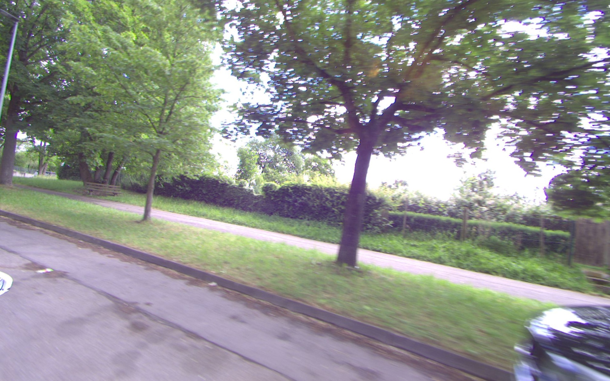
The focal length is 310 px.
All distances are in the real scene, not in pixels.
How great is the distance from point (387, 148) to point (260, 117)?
3076 mm

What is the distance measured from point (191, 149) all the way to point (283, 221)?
668cm

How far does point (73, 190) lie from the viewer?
22.8 meters

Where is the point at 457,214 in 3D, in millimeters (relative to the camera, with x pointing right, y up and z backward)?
(6800, -677, -14078)

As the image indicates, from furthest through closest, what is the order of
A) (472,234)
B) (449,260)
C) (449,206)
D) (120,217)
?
(449,206)
(472,234)
(449,260)
(120,217)

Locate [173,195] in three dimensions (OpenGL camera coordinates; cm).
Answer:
(-984, 25, -2327)

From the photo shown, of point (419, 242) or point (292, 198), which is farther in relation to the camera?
point (292, 198)

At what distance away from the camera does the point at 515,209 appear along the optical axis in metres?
13.2

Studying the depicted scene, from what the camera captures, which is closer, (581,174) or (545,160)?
(581,174)

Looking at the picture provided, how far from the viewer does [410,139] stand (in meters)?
6.74

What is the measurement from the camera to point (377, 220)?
14065 millimetres

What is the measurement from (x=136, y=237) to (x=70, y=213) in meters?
3.54

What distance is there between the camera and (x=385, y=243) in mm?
12946

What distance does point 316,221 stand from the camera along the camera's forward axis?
15.7 meters

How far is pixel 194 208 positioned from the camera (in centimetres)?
1815

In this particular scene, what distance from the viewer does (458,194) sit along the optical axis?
16099 millimetres

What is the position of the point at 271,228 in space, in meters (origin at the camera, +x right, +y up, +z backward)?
(-1.71, -1.36, -15.17)

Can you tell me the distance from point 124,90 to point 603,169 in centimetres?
1134

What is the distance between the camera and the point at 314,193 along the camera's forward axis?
52.0 feet

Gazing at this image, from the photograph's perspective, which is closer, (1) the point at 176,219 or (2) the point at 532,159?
(2) the point at 532,159

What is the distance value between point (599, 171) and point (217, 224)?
498 inches

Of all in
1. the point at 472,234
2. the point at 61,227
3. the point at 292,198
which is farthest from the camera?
the point at 292,198

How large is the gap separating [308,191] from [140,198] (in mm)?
13628
